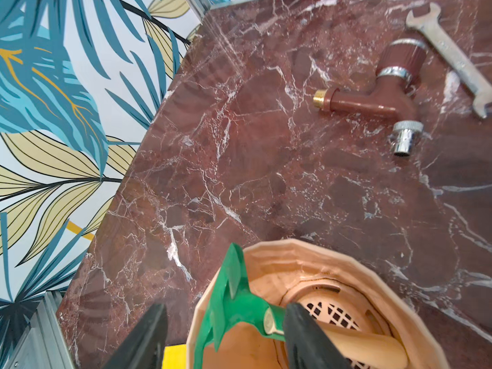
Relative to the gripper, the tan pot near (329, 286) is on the right.
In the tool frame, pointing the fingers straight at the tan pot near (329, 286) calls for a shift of 9.3cm right and 7.9cm down.
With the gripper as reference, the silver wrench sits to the right.
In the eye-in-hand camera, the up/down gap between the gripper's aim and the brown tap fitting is 5.4cm up.
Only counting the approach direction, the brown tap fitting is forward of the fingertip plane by 17.8cm.
